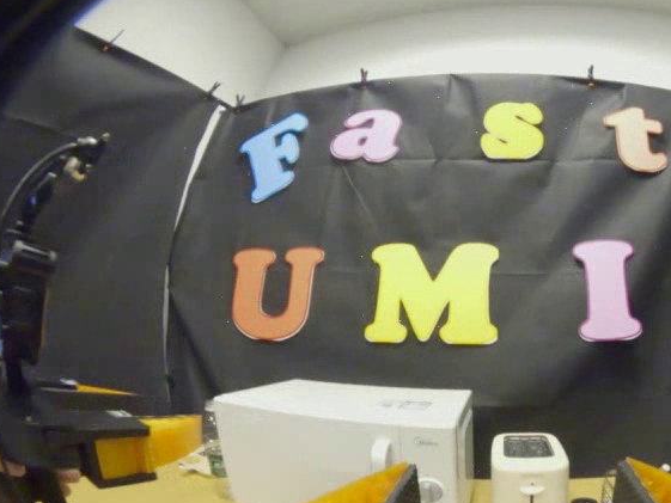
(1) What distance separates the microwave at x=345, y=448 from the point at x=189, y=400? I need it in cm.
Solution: Straight line: 85.2 centimeters.
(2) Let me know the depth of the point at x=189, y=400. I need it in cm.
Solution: Depth: 113.3 centimeters.
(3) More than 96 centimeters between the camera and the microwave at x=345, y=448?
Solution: Nope
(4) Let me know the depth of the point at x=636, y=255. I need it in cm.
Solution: Maybe 76.1 centimeters.
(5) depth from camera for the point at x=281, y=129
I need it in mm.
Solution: Roughly 1398 millimeters.
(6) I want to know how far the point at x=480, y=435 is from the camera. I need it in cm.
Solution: That's 79.5 centimeters.
